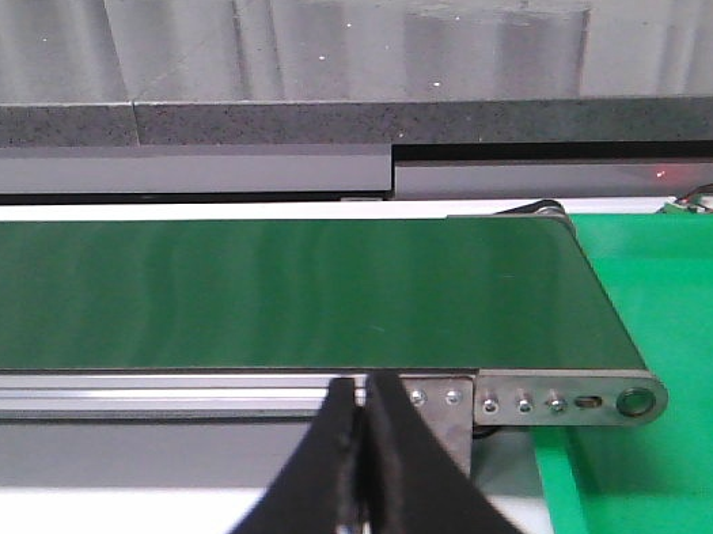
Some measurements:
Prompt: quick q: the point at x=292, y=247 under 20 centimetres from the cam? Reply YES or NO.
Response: NO

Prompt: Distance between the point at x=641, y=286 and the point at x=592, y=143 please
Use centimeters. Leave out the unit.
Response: 17.7

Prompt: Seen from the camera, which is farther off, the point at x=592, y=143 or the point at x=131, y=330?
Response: point at x=592, y=143

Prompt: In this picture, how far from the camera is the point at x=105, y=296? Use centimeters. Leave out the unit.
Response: 35.3

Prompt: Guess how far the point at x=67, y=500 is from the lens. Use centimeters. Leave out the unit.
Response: 32.7

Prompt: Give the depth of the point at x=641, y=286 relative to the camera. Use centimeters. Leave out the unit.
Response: 47.1

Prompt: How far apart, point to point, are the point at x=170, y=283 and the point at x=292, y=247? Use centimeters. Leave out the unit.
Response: 7.3

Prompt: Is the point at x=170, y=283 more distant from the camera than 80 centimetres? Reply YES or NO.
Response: NO

